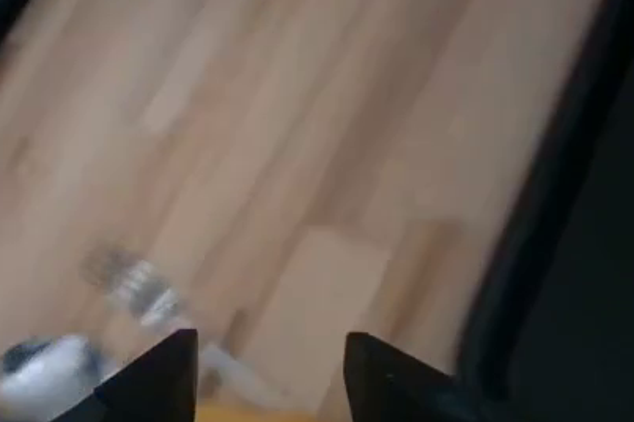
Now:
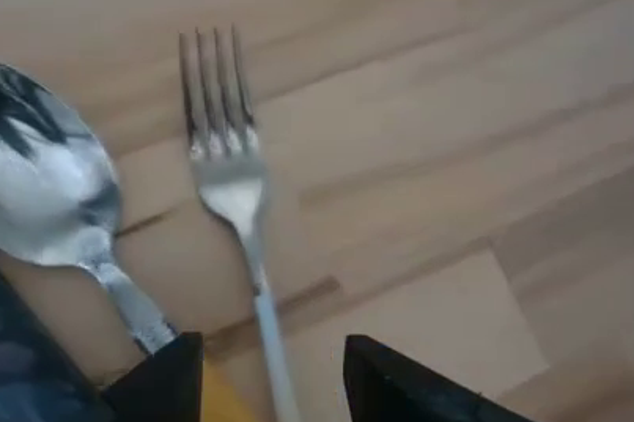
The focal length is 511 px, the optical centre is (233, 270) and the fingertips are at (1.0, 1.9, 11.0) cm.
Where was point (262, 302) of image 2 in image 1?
[210, 347]
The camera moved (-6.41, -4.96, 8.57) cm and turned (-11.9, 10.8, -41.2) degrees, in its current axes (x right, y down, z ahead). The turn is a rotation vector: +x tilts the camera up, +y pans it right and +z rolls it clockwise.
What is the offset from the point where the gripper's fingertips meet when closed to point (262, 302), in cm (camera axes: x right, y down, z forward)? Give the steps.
Match in image 1: (210, 347)
Lens distortion: small
Corrected for the turn = (210, 347) rotated by (11.9, -10.8, 41.2) degrees = (110, 180)
Parallax in x = 110 - 262 = -152 px
Pixels from centre = 110 - 233 = -123 px
Depth = (focal length × move right - pixels from centre × move ahead) / parallax = (511 × (-6.41) - (-123) × 8.57) / (-152) = (-3275.51 - (-1054.11)) / (-152) = -2221.4 / (-152) = 14.6 cm
Right of the camera = (x - centre x) × depth / focal length = (262 - 233) × 14.6 / 511 = 0.8 cm
Down from the camera = (y - centre y) × depth / focal length = (302 - 270) × 14.6 / 511 = 0.9 cm
From the fingertips = (right, down, depth) - fingertips = (0.8, 0.9, 14.6) - (1.0, 1.9, 11.0) = (-0.2, -1.0, 3.6) cm
Between the fingers? no
